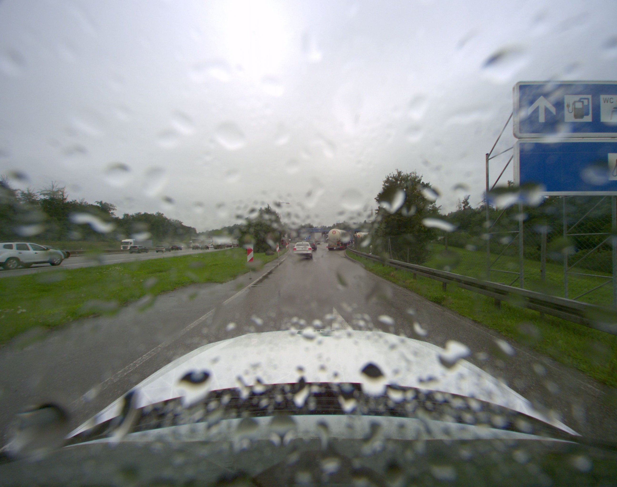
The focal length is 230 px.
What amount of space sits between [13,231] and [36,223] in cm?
868

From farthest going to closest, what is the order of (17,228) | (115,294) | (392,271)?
(17,228)
(392,271)
(115,294)

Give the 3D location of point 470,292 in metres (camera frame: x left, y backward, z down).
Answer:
(-4.24, -6.23, 1.35)

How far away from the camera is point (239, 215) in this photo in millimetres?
9710

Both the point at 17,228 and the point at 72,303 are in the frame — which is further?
the point at 17,228

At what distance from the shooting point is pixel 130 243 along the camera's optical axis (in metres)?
76.6

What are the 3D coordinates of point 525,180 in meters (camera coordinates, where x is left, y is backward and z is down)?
(-4.82, -5.23, -1.37)

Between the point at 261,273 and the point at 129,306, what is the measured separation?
4.60m

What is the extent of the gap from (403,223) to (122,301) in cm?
2457

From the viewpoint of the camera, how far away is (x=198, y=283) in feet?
28.6

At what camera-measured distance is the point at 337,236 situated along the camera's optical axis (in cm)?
3511

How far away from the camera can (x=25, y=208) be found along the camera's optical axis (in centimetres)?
7054

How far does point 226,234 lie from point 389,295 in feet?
22.4

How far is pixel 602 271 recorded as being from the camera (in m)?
34.7

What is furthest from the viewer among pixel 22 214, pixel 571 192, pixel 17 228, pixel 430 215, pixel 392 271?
pixel 22 214

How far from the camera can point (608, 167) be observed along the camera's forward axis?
204 inches

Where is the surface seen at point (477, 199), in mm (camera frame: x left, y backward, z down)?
(-4055, -5679, -1047)

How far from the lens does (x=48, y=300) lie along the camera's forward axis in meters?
6.43

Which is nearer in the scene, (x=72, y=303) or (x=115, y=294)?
(x=72, y=303)

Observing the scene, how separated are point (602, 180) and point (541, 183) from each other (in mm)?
1331

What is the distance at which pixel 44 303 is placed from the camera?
624 centimetres

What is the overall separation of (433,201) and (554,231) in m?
59.9

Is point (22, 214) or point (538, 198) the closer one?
point (538, 198)
